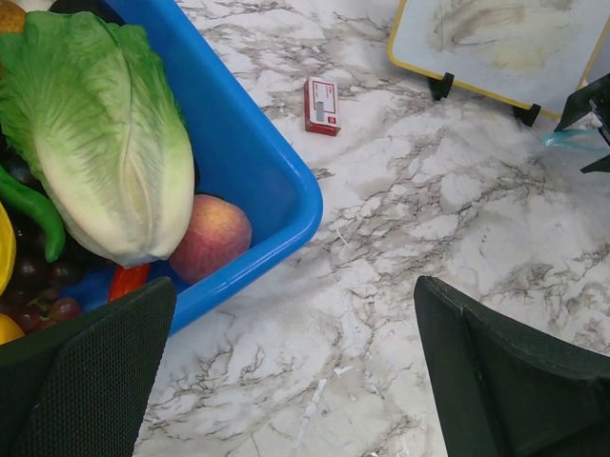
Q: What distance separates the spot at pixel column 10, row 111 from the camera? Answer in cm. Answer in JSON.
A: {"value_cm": 27.7}
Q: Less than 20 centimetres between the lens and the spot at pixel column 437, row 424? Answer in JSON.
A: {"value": false}
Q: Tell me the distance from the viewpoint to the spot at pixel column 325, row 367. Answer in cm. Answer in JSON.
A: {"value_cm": 37.5}
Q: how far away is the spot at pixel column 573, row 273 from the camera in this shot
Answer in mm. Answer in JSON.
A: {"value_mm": 519}
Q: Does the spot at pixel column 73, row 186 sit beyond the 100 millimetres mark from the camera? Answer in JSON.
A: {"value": true}
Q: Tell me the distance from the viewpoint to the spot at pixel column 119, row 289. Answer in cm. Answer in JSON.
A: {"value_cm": 31.6}
